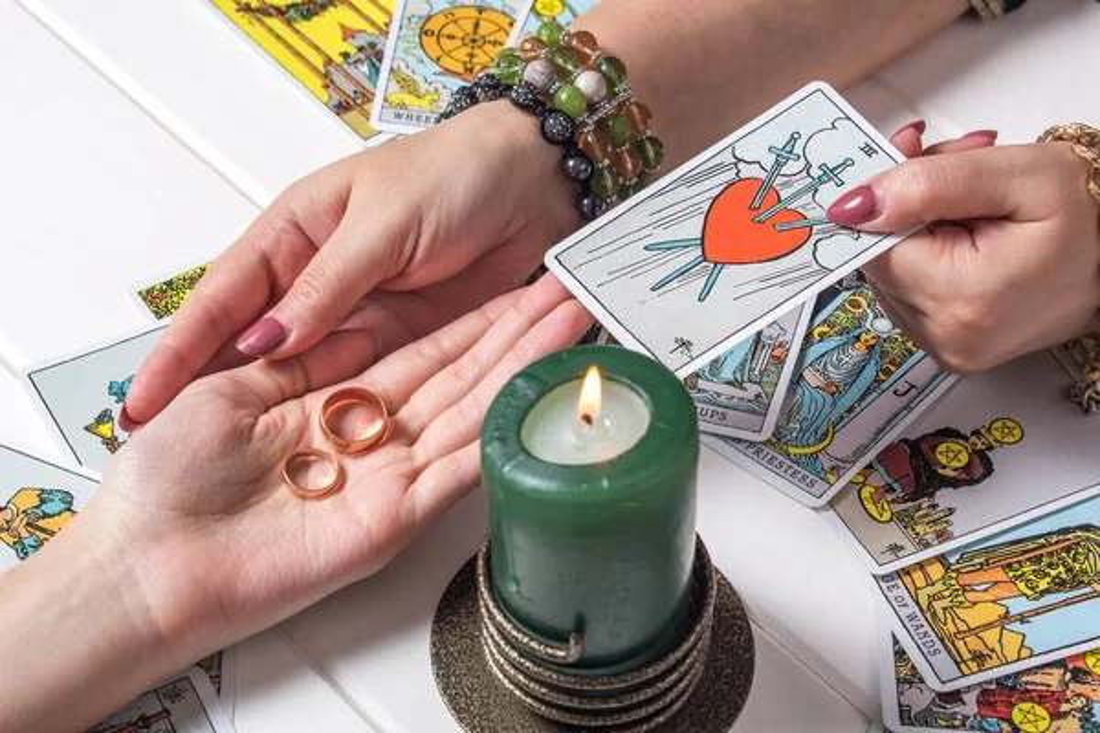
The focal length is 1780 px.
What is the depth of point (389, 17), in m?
0.77
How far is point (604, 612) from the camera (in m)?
0.49
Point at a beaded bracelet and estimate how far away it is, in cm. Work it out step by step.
Position in the image: (589, 103)
Opposite edges: (534, 33), (646, 173)
Apparent size = sqrt((646 - 534)**2 + (173 - 33)**2) = 179 px
Physical size ~ 6.5 cm
Distance = focal length * physical size / apparent size = 1780 * 6.5 / 179 = 64.6 cm
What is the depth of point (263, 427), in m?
0.59
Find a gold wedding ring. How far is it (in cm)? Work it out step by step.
Position in the image: (352, 409)
Opposite edges: (325, 402), (384, 438)
Apparent size = sqrt((384 - 325)**2 + (438 - 402)**2) = 69 px
Physical size ~ 2.3 cm
Distance = focal length * physical size / apparent size = 1780 * 2.3 / 69 = 59.3 cm
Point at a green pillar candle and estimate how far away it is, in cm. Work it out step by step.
Position in the image: (593, 504)
Opposite edges: (582, 347), (607, 673)
Apparent size = sqrt((607 - 582)**2 + (673 - 347)**2) = 327 px
Physical size ~ 8.7 cm
Distance = focal length * physical size / apparent size = 1780 * 8.7 / 327 = 47.4 cm
